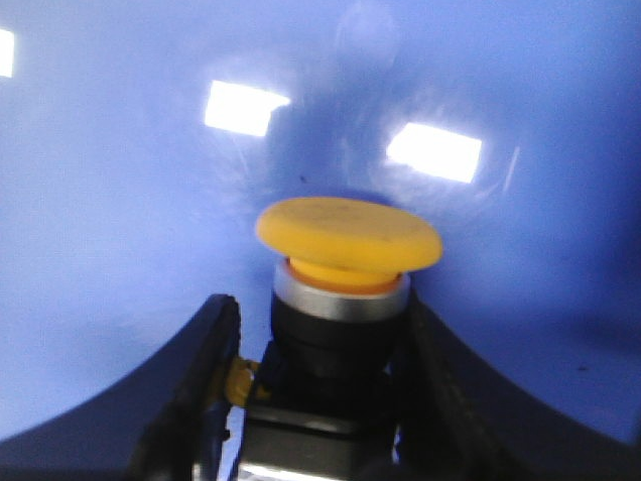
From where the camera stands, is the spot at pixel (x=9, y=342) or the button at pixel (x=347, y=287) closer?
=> the button at pixel (x=347, y=287)
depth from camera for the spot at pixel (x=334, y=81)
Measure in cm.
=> 13.0 cm
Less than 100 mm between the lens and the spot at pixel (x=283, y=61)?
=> no
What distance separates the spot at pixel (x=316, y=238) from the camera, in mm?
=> 105 mm
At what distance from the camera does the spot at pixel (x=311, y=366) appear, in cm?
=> 10.6 cm
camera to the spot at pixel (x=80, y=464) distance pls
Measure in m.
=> 0.059 m
